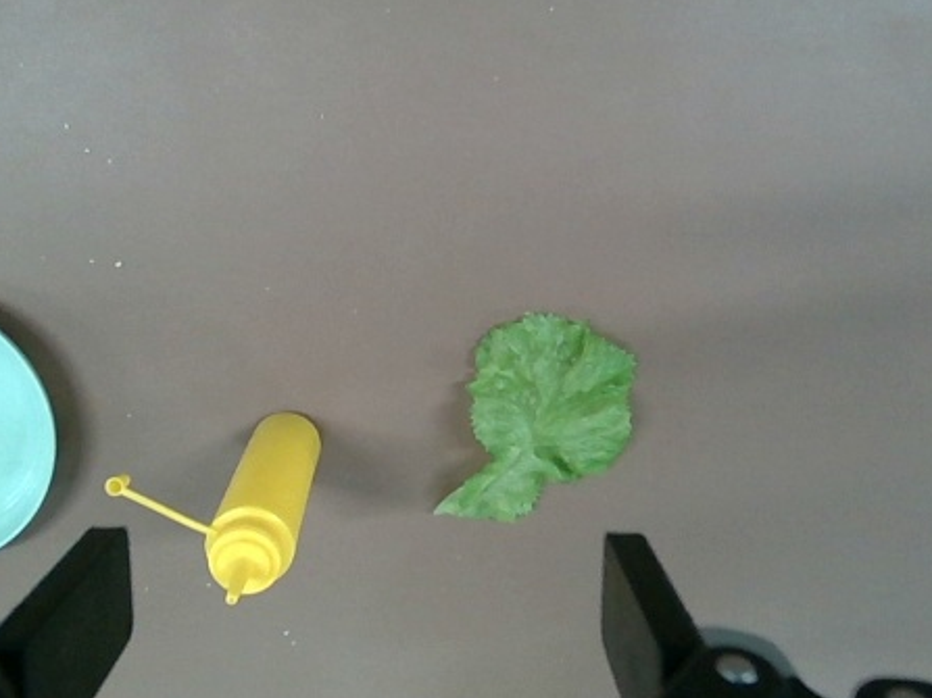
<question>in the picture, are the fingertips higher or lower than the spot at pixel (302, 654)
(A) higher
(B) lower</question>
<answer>A</answer>
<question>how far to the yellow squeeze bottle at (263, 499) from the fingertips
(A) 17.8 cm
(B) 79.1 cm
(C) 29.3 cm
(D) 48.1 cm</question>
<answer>C</answer>
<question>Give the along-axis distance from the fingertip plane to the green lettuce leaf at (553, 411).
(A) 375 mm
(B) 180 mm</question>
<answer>A</answer>
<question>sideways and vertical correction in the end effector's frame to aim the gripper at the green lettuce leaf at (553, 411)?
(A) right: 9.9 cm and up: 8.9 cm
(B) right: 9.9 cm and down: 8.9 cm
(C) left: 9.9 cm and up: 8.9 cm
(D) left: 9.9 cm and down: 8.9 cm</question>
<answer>B</answer>
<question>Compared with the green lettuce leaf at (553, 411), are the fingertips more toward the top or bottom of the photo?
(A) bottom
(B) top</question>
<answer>A</answer>
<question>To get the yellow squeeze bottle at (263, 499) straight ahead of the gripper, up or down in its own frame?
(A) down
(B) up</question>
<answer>A</answer>
